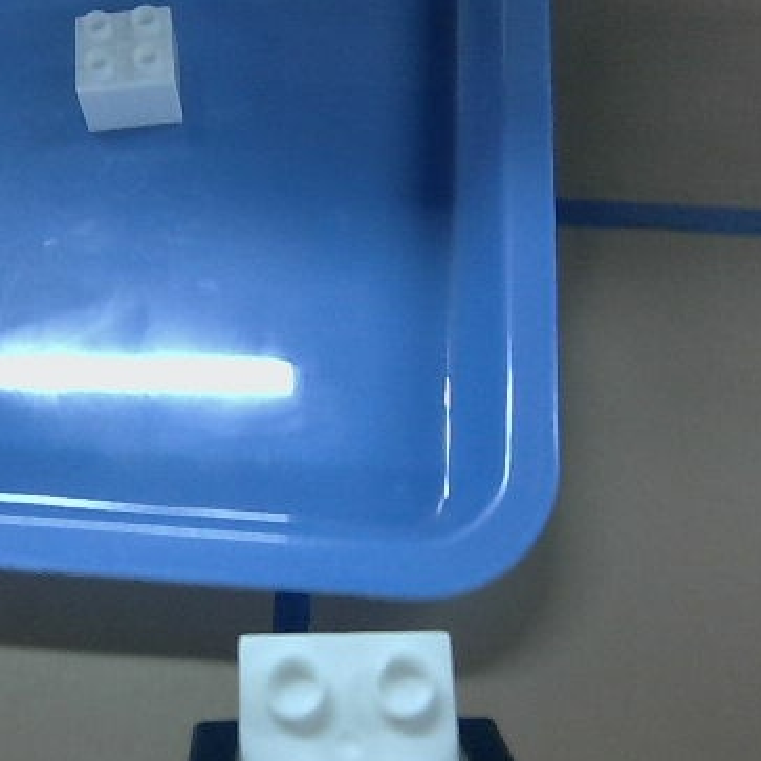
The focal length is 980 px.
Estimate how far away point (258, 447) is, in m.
0.284
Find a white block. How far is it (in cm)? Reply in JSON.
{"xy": [349, 726], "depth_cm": 14.1}
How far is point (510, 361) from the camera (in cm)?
25.7
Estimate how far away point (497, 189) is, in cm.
28.1
